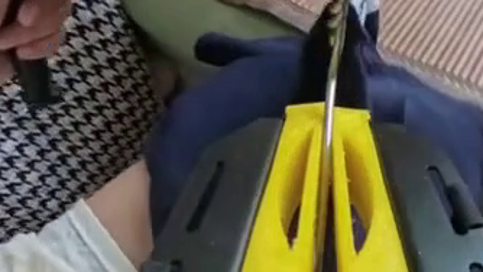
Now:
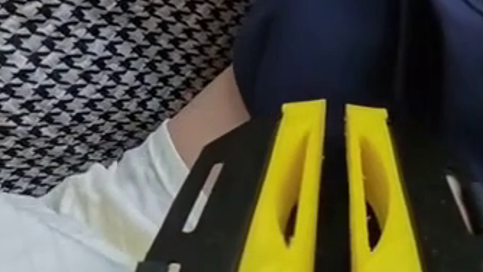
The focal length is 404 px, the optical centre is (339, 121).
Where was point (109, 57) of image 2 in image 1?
[17, 156]
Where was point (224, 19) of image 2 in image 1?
[114, 131]
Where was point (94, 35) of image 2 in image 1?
[6, 135]
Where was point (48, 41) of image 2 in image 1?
out of view
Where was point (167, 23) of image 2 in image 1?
[66, 132]
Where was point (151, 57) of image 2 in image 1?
[52, 160]
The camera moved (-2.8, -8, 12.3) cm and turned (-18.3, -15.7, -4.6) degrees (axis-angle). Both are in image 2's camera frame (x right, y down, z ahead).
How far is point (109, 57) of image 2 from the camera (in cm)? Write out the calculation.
In image 1: (17, 156)
Lens distortion: too large to triangulate
Depth by eye ≈ 53.6 cm
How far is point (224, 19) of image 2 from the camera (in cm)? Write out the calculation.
In image 1: (114, 131)
Lens distortion: too large to triangulate
Depth by eye ≈ 66.2 cm
